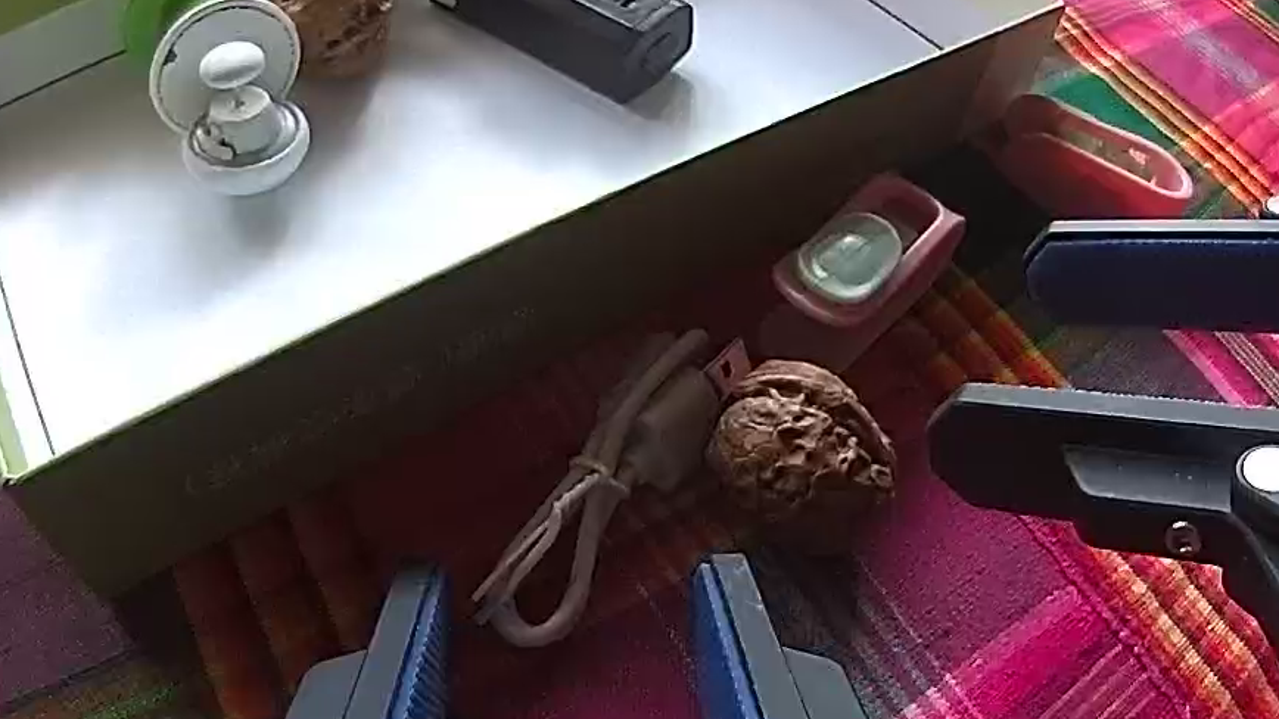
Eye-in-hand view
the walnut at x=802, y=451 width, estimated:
0.028 meters.
